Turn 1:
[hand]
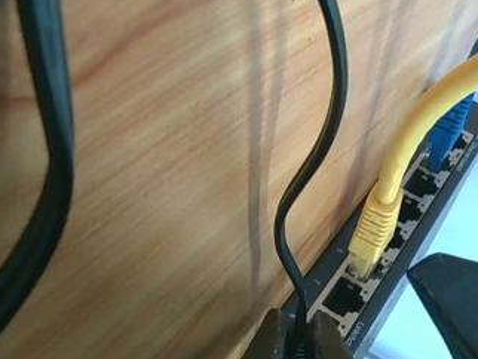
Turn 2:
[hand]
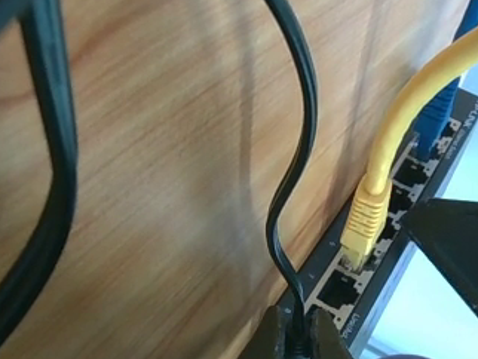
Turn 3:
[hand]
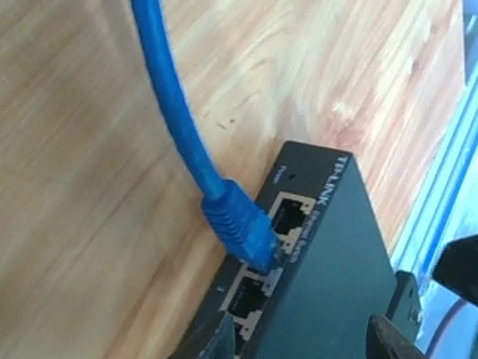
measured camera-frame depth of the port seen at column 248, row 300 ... 17.0 centimetres.
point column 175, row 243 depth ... 16.2 centimetres.
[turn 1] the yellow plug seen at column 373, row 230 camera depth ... 15.8 centimetres.
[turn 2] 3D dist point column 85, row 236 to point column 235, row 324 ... 8.1 centimetres.
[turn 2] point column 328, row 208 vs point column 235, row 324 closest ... Point column 235, row 324.
